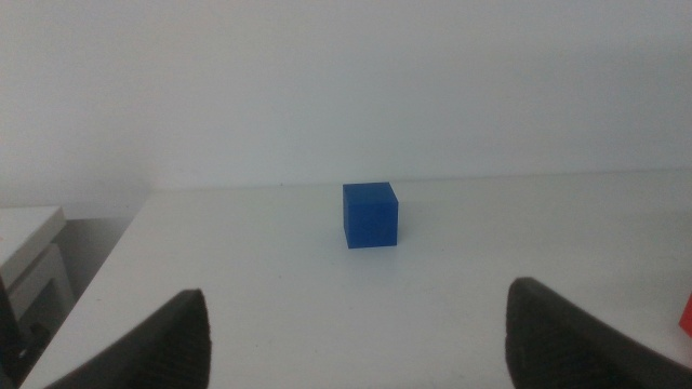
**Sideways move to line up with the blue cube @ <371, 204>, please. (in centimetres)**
right by 2.1

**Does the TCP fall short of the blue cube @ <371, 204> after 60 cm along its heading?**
No.

